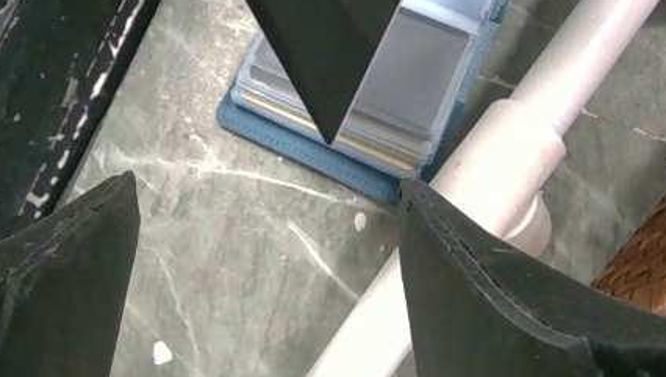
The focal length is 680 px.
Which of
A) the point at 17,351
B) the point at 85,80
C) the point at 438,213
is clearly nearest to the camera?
the point at 17,351

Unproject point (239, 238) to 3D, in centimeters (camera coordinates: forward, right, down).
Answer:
(31.5, -4.3, 2.3)

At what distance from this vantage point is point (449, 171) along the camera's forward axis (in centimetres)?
26.0

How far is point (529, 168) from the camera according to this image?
0.254 metres

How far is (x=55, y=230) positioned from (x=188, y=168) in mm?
214

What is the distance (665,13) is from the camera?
1.063 feet

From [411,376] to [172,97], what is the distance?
16.9 cm

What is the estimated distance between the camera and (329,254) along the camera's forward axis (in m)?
0.312

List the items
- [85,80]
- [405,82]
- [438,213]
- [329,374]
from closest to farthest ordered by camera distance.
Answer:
1. [438,213]
2. [329,374]
3. [405,82]
4. [85,80]

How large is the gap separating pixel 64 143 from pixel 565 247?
0.238 m

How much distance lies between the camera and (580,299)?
0.282ft

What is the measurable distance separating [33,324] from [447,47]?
0.249m

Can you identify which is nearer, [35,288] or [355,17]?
[35,288]

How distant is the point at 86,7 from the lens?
33.5cm

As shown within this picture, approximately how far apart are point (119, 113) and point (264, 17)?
0.472ft

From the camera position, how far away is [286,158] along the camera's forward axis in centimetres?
31.9

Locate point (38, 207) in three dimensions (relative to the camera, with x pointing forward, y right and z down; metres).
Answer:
(0.320, -0.142, 0.009)

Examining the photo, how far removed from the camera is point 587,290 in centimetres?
9.1

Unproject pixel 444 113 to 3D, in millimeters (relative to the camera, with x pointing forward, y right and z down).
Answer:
(299, 48, -33)

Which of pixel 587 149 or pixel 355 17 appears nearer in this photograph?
pixel 355 17

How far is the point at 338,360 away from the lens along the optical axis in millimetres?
252

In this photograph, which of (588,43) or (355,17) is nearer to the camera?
(355,17)

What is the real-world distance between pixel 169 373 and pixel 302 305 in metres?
0.066
